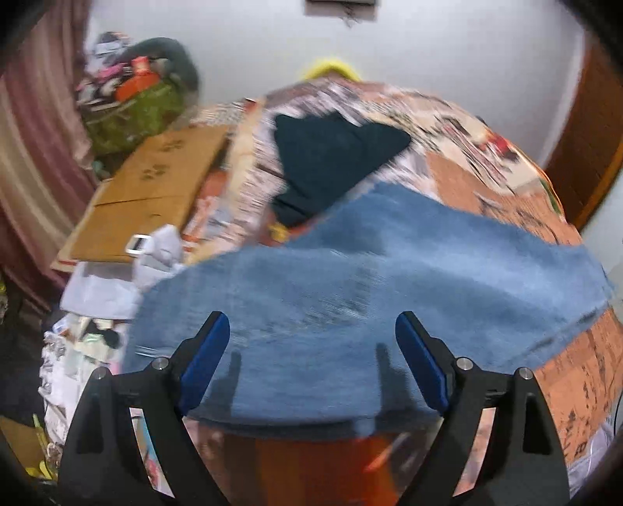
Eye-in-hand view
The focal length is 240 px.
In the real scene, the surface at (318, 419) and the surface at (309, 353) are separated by 4 cm, point to point.
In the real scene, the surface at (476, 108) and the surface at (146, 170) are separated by 203 cm, point to point.
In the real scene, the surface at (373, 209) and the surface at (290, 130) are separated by 34 cm, point to point.
